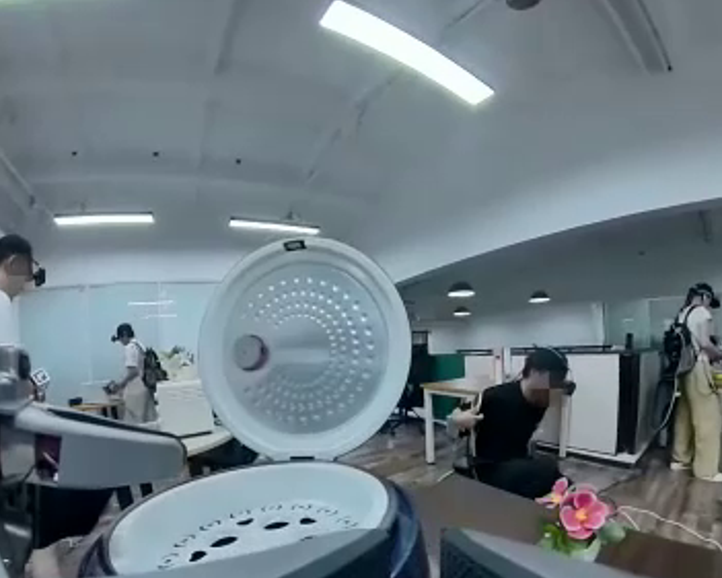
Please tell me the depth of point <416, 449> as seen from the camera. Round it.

It's about 2.8 metres away.

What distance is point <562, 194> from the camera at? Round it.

Depth: 2.6 metres.

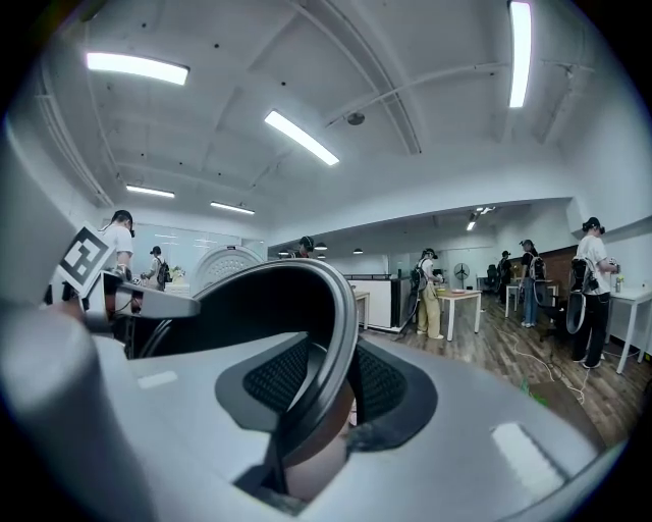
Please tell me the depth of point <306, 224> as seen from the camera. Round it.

It's about 4.3 metres away.

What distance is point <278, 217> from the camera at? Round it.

Depth: 5.3 metres.

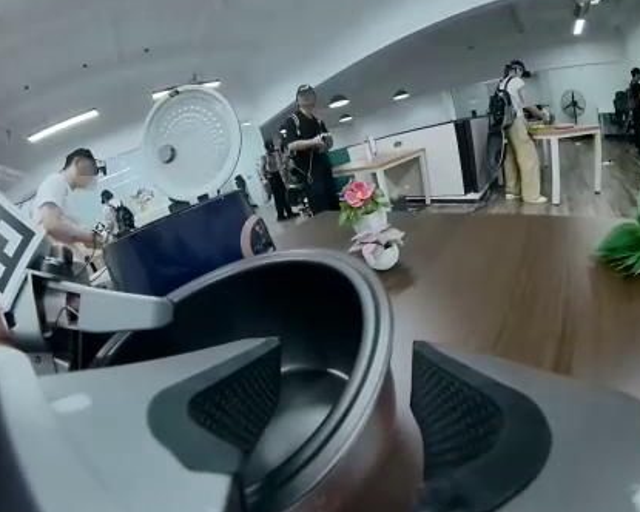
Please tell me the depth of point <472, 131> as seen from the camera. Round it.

It's about 2.0 metres away.

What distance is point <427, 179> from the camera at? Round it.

Depth: 2.6 metres.

